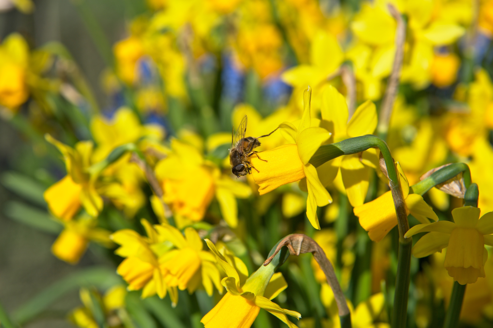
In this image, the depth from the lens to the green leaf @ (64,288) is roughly 195 millimetres.
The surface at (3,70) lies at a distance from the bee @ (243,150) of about 122 millimetres.
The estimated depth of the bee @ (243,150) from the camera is 144 millimetres.
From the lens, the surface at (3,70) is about 208 millimetres away.
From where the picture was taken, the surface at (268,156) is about 114 millimetres away.
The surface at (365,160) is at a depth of 119 millimetres.
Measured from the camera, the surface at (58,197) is 155 millimetres away.
